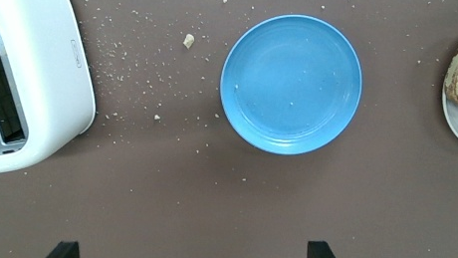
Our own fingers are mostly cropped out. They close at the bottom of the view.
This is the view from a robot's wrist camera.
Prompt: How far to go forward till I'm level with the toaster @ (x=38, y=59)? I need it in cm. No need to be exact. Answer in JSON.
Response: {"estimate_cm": 25}

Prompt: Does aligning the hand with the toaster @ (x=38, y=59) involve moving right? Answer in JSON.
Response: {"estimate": false}

